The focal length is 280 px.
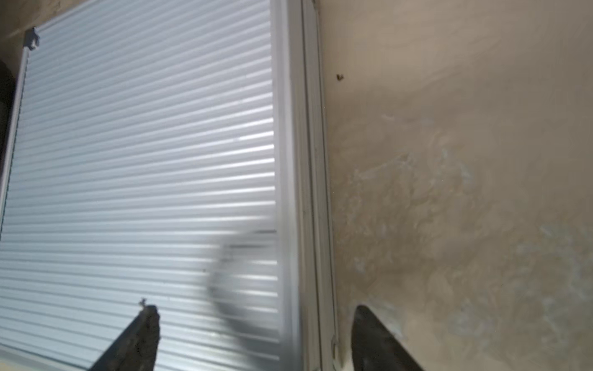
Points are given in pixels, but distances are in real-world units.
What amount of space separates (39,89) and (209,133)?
5.98 inches

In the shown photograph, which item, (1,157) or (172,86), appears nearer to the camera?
(172,86)

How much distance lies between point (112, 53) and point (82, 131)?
47 mm

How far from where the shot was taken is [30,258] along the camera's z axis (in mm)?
148

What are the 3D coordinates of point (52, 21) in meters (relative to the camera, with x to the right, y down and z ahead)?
(-0.176, -0.111, 0.173)

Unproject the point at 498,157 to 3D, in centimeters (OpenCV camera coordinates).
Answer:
(9.2, -1.3, 14.7)

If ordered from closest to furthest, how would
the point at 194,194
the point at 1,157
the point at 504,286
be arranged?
the point at 194,194 → the point at 504,286 → the point at 1,157

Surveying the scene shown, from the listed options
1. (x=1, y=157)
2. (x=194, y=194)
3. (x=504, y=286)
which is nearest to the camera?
(x=194, y=194)

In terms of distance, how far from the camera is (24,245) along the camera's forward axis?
15.1 centimetres

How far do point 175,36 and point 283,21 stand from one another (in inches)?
2.34

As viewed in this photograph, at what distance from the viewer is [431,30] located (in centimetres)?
16.1

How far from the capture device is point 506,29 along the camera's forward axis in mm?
152

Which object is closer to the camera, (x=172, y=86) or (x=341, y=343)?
(x=172, y=86)

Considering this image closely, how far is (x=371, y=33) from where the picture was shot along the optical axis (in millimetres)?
169

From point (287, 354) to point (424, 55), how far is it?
0.15 m

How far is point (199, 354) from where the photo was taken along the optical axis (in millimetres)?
111

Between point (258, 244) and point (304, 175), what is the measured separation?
0.03 metres

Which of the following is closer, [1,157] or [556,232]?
[556,232]

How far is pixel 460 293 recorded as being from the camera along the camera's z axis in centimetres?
14.5

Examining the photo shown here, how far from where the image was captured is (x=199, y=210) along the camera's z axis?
11.8cm

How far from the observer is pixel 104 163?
0.14 metres

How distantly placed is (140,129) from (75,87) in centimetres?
7.0

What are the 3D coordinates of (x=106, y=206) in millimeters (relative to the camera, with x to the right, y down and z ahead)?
(-98, 10, 134)
